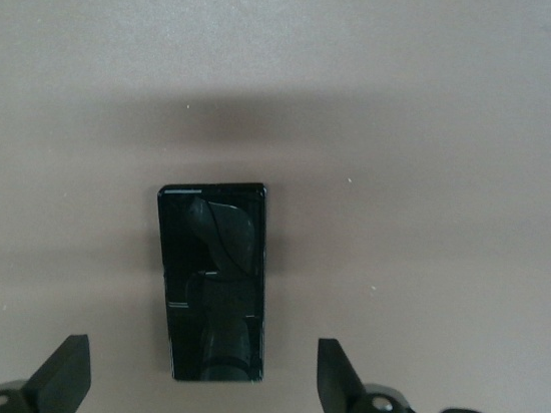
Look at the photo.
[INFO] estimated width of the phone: 70 millimeters.
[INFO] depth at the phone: 270 millimeters.
